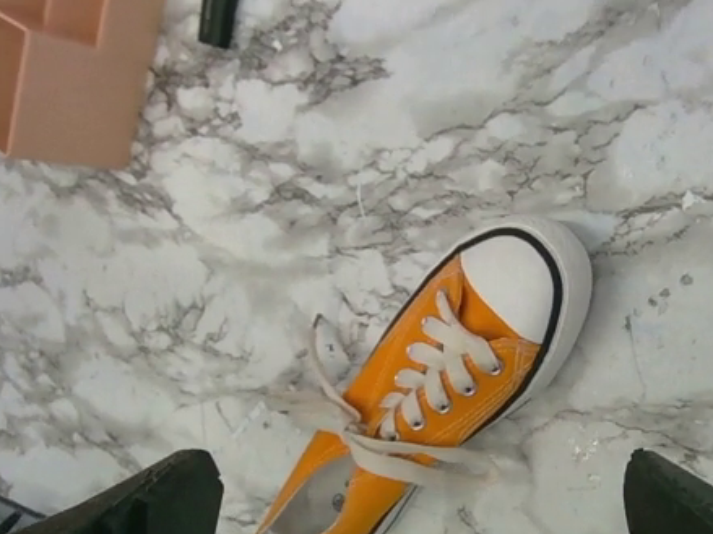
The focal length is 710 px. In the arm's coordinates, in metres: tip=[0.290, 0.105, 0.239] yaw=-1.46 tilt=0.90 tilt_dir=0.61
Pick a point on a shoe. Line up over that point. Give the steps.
Shoe: at (471, 353)
Where the gripper would land: (680, 363)
Error right in the picture ≈ -0.087 m
Error up in the picture ≈ 0.007 m
Picture right, in the arm's axes = (cos(yaw), sin(yaw)) = (cos(-1.46), sin(-1.46)) = (0.111, -0.994)
Picture up, in the arm's axes = (-sin(yaw), cos(yaw)) = (0.994, 0.111)
Move = error right × picture right + error up × picture up = -0.087 × (0.111, -0.994) + 0.007 × (0.994, 0.111) = (-0.003, 0.087) m
Goal = tip + move = (0.290, 0.105) + (-0.003, 0.087) = (0.287, 0.192) m
Length of the move = √((-0.003)² + 0.087²) = 0.087 m
Lined up already (within 0.02 m)? 0.087 ≥ 0.02, so no
